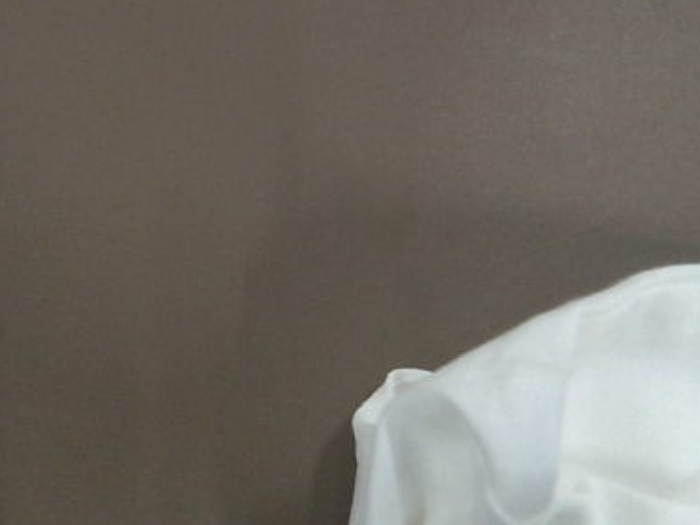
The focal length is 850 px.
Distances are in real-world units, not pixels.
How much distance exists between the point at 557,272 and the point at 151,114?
0.368ft

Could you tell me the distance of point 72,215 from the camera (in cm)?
21.1

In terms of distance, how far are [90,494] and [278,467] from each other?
44 mm

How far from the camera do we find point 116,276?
0.686 ft

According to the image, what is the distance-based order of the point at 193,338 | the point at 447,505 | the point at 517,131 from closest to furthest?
the point at 447,505 < the point at 193,338 < the point at 517,131

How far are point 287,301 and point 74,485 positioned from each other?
0.067 meters

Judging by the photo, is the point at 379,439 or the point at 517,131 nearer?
the point at 379,439

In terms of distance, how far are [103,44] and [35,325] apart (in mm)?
76

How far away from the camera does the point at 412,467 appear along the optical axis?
19.1 cm

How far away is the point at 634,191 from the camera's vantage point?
0.230 m

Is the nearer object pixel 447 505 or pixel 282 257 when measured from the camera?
pixel 447 505

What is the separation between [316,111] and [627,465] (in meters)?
0.115

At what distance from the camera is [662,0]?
0.242 m

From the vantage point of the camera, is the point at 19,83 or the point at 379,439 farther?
the point at 19,83

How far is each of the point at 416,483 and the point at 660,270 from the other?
0.082 m

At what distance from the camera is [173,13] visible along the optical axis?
224mm

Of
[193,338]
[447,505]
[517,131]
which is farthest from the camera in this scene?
[517,131]

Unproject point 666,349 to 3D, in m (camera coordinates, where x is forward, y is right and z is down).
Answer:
(0.212, 0.076, 0.021)

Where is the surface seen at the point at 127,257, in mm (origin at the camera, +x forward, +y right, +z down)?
(210, -56, -1)

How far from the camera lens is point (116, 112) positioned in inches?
8.55

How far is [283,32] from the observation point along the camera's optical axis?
0.227 meters

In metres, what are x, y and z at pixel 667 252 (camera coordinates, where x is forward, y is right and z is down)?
(0.227, 0.082, -0.003)

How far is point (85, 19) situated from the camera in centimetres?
22.1
